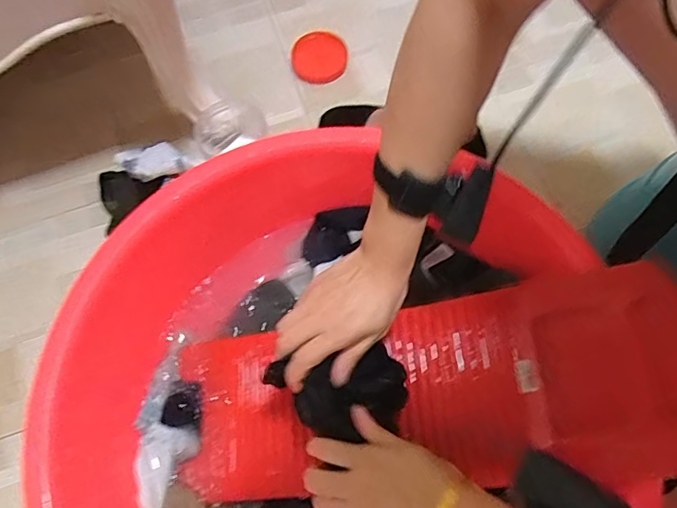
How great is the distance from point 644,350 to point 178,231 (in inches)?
19.91

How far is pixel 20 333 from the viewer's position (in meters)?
0.72

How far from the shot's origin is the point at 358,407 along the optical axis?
16.85 inches

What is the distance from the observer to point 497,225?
1.685 ft

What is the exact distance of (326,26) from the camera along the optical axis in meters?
0.88

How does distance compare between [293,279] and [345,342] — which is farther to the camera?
[293,279]

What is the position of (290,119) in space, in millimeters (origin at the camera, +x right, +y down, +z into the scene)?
(-78, -219, 815)

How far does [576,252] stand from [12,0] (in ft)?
2.11

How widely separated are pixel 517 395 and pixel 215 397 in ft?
1.15

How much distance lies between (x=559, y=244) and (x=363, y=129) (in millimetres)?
252

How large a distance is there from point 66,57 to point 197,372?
1.896ft

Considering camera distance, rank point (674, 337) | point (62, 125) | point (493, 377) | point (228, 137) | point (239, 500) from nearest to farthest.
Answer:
point (674, 337) < point (493, 377) < point (239, 500) < point (228, 137) < point (62, 125)

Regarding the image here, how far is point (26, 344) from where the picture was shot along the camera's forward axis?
2.353 feet

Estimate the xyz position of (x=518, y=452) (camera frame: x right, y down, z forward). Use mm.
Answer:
(166, 183, 442)

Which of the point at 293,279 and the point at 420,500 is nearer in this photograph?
the point at 420,500

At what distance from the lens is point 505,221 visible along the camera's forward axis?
0.51 meters

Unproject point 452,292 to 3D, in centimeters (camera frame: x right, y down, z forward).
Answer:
(13.8, 4.7, 58.8)

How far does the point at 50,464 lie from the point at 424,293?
1.433ft

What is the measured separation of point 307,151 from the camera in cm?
58.3

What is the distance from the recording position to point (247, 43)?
882 mm

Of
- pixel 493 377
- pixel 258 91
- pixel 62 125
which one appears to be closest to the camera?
pixel 493 377

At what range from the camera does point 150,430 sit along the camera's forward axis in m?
0.59

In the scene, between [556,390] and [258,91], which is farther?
[258,91]
